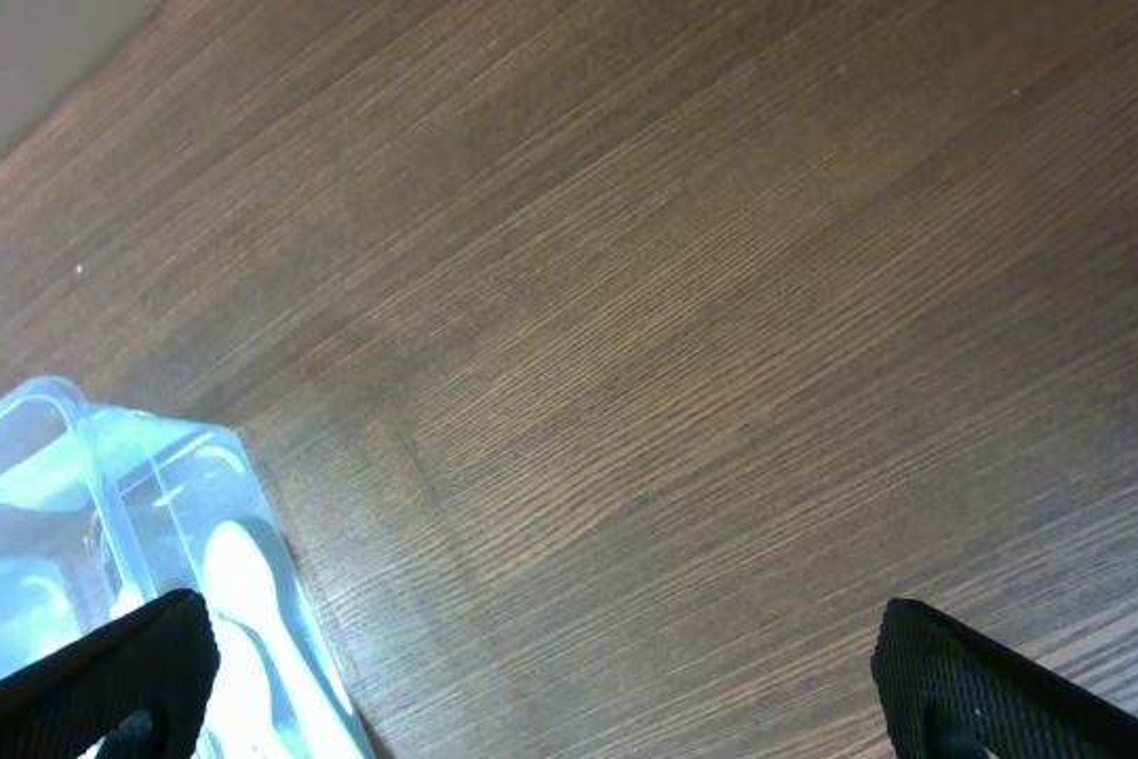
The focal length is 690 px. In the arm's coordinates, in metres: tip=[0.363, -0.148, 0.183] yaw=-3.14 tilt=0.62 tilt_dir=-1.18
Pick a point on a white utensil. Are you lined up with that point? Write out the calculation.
White utensil: pixel (239, 587)
Going straight down, the gripper lands at: (667, 528)
Gap right in the picture ≈ -0.203 m
Gap up in the picture ≈ -0.035 m
Picture right, in the arm's axes = (cos(yaw), sin(yaw)) = (cos(-3.14), sin(-3.14)) = (-1.000, -0.002)
Picture up, in the arm's axes = (-sin(yaw), cos(yaw)) = (0.002, -1.000)
Move = gap right · picture right + gap up · picture up = -0.203 · (-1.000, -0.002) + (-0.035) · (0.002, -1.000) = (0.203, 0.035) m
New position = tip + move = (0.363, -0.148) + (0.203, 0.035) = (0.566, -0.113) m
Distance to move = √(0.203² + 0.035²) = 0.206 m
Lined up (within 0.02 m)? 0.206 ≥ 0.02, so no
